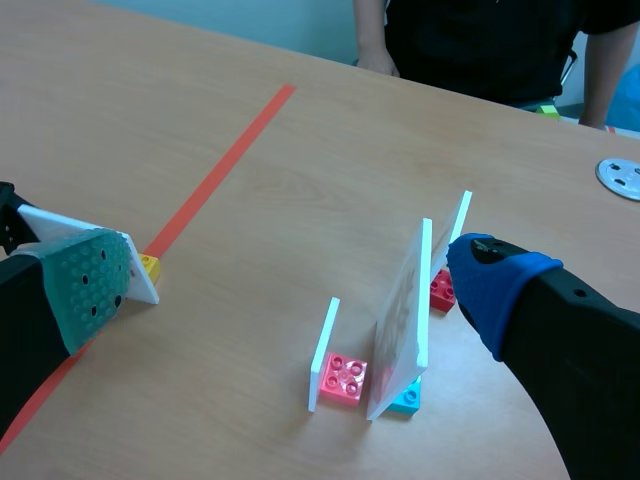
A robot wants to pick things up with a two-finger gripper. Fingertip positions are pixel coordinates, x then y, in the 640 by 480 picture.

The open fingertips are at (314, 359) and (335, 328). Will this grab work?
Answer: No

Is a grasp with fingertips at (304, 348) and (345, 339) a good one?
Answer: Yes

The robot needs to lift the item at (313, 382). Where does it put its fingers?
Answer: [[306, 338], [343, 348]]

